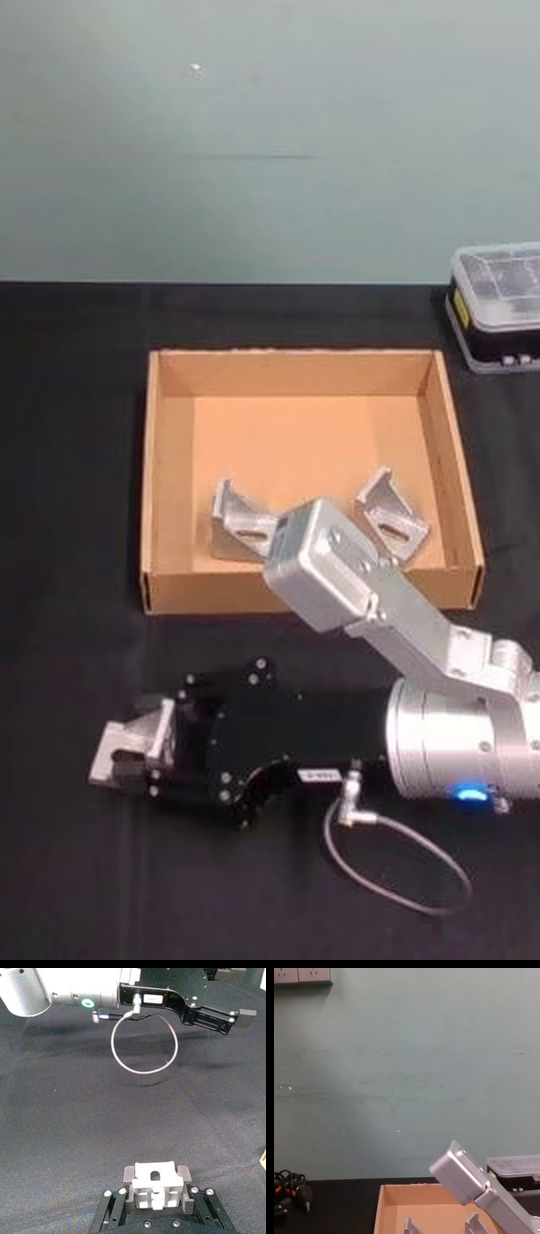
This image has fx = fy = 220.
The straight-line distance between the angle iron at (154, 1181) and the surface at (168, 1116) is 5 inches.
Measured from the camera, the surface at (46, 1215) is 7 inches away.
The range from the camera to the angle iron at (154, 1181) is 6 inches.
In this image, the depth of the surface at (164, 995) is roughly 9 inches.
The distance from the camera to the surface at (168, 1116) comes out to 10 inches.
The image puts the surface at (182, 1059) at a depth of 13 inches.
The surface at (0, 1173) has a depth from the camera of 8 inches.
